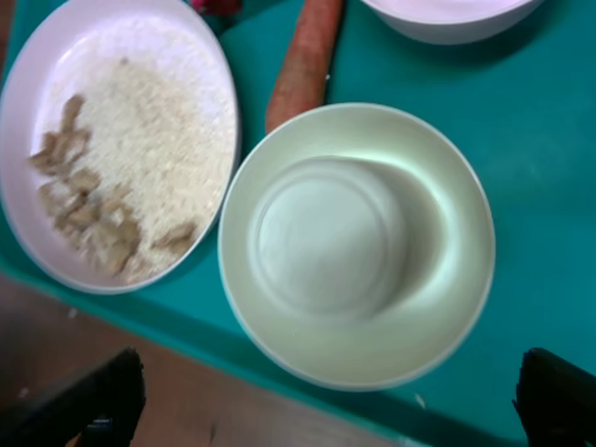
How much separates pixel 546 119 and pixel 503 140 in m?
0.021

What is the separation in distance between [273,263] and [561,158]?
145 millimetres

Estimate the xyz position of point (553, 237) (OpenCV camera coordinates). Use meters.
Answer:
(0.120, 0.007, 0.179)

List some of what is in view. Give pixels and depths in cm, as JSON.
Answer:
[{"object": "white bowl", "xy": [458, 299], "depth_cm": 15.5}, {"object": "smaller white cup", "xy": [327, 235], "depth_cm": 12.8}]

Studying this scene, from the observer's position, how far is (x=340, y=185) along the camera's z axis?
0.127 metres

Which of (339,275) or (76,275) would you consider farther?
(76,275)

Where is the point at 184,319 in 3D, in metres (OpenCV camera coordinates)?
(-0.069, 0.059, 0.253)

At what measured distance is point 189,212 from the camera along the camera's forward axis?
0.247 m

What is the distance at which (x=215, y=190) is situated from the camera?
23.9 cm

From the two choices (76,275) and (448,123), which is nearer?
(448,123)

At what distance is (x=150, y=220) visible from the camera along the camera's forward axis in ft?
0.836

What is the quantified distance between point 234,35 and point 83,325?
217mm

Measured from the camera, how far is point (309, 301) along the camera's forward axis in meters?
0.131

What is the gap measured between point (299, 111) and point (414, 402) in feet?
0.520

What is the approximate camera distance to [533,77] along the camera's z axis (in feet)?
0.602

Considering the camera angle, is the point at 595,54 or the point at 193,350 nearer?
the point at 595,54

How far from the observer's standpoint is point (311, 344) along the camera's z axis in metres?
0.184

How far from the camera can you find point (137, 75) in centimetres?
26.0
